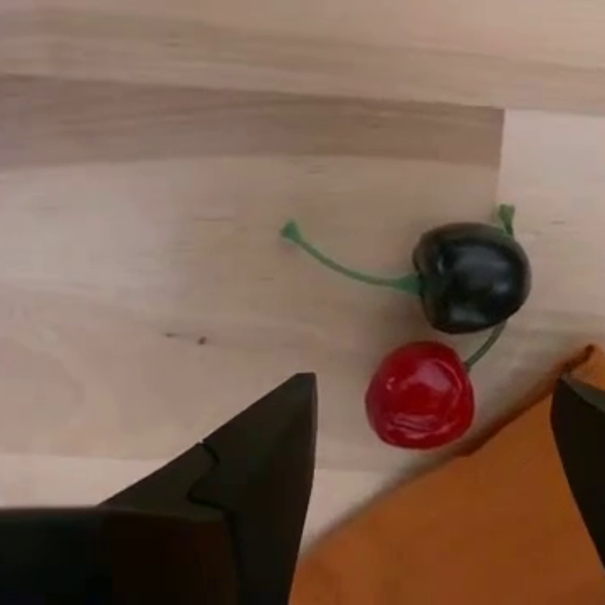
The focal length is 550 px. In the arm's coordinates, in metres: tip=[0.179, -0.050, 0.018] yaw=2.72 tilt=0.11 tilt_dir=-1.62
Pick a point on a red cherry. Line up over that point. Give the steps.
Red cherry: pixel (420, 394)
Spot straight below the gripper: (426, 374)
Gap right in the picture ≈ -0.002 m
Gap up in the picture ≈ -0.004 m
Picture right, in the arm's axes = (cos(yaw), sin(yaw)) = (cos(2.72), sin(2.72)) = (-0.912, 0.409)
Picture up, in the arm's axes = (-sin(yaw), cos(yaw)) = (-0.409, -0.912)
Move = gap right × picture right + gap up × picture up = -0.002 × (-0.912, 0.409) + (-0.004) × (-0.409, -0.912) = (0.003, 0.003) m
Goal = tip + move = (0.179, -0.050) + (0.003, 0.003) = (0.182, -0.047) m
Distance to move = √(0.003² + 0.003²) = 0.004 m
Lined up already (within 0.02 m)? 0.004 < 0.02, so yes
